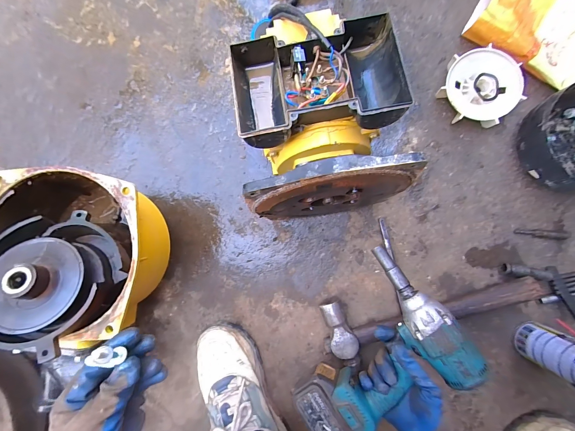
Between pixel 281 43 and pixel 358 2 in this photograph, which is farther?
pixel 358 2

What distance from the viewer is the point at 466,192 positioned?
0.504 m

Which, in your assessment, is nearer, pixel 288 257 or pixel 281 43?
pixel 281 43

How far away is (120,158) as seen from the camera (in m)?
0.553

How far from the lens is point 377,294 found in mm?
500

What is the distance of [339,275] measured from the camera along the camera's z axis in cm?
51.1

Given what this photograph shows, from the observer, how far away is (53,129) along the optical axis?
566mm

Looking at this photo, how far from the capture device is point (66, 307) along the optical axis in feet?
1.148

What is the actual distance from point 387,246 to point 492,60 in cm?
38.2

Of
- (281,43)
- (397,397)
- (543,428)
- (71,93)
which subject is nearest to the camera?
(281,43)

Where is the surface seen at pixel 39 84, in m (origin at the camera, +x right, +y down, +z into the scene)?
(-0.519, -0.274, 0.569)

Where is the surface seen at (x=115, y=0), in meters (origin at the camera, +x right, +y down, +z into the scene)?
(-0.355, -0.443, 0.561)

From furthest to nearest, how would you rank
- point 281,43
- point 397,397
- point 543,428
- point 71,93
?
point 71,93
point 543,428
point 397,397
point 281,43

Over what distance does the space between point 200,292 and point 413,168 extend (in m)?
0.433

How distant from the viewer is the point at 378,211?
20.18 inches

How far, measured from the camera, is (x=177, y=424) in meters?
0.515

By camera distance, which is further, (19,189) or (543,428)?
(543,428)

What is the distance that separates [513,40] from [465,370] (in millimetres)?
535

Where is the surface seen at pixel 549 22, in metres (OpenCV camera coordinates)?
(0.475, -0.350, 0.492)

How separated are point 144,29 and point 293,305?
0.631m

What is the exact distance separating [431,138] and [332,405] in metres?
0.479

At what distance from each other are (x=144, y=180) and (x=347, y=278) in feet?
1.455

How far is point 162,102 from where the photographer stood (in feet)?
1.798
